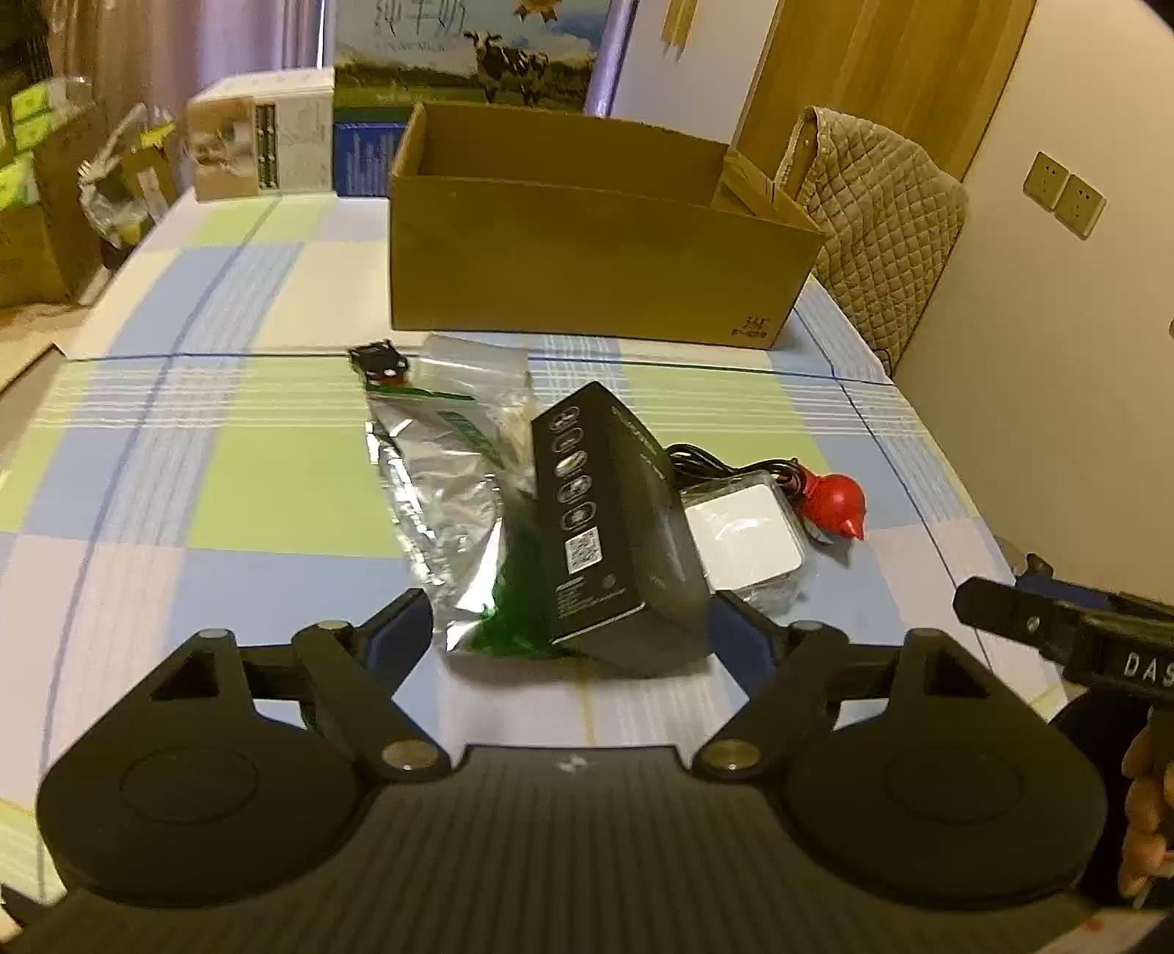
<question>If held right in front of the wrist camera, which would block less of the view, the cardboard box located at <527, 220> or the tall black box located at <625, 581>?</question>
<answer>The tall black box</answer>
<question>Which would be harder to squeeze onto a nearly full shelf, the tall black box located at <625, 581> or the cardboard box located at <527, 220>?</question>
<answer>The cardboard box</answer>
